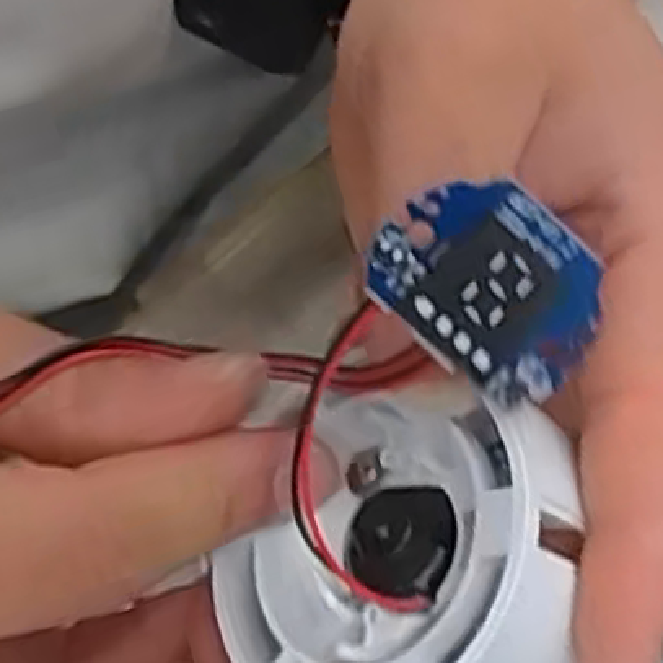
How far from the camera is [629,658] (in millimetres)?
141

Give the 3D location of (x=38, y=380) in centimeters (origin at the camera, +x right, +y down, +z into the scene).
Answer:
(-4.2, 0.7, 16.3)

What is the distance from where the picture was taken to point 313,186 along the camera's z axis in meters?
0.31

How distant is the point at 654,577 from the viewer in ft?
0.46

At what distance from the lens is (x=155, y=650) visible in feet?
0.60

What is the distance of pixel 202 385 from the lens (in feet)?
0.51

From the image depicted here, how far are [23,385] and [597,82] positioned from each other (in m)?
0.10

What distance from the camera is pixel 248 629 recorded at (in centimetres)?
16.2

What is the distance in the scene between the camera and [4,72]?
22.2 cm

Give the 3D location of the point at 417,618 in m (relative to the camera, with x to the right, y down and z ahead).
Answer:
(0.012, 0.039, 0.156)

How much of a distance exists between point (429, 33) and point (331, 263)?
15.0cm

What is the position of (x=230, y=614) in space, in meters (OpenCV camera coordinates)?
(-0.014, 0.041, 0.164)

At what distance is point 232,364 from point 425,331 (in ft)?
0.10

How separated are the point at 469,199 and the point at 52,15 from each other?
0.12m

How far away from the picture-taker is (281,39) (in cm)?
24.2

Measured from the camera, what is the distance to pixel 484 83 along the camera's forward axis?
15.8 centimetres
